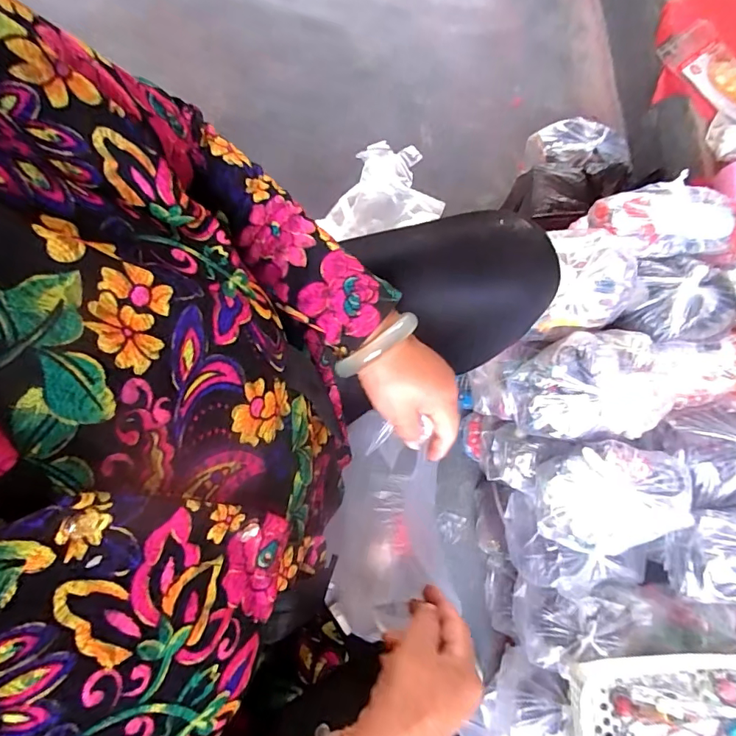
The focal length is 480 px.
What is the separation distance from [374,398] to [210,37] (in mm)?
1173

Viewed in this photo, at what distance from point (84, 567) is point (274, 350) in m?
0.140

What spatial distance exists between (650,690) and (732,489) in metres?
0.261

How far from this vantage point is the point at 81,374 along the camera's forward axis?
178 millimetres

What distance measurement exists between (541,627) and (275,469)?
54.7 cm

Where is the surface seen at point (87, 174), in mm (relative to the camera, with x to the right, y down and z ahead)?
(-124, -85, 210)

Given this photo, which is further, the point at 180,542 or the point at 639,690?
the point at 639,690

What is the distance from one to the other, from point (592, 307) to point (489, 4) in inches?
33.80

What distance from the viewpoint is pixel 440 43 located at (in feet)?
3.361

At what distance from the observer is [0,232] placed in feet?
0.541

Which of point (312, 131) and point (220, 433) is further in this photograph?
point (312, 131)

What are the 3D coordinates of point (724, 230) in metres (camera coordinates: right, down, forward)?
(0.478, -0.186, 0.641)

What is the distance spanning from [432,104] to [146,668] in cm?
103.7

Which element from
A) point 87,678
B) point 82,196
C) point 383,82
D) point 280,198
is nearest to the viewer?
point 87,678

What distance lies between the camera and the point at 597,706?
1.991 ft

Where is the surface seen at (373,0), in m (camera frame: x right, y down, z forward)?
(0.012, -0.835, 1.065)

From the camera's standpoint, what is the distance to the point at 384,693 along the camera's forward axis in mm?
317

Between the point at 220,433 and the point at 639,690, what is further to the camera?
the point at 639,690

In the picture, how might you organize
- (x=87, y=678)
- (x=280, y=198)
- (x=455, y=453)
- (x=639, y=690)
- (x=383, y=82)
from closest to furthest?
(x=87, y=678)
(x=280, y=198)
(x=639, y=690)
(x=455, y=453)
(x=383, y=82)

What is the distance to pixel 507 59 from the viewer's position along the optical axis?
104.6cm

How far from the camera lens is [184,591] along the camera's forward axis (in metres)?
0.216

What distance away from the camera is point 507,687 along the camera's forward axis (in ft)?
2.217

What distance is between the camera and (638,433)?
0.599 meters
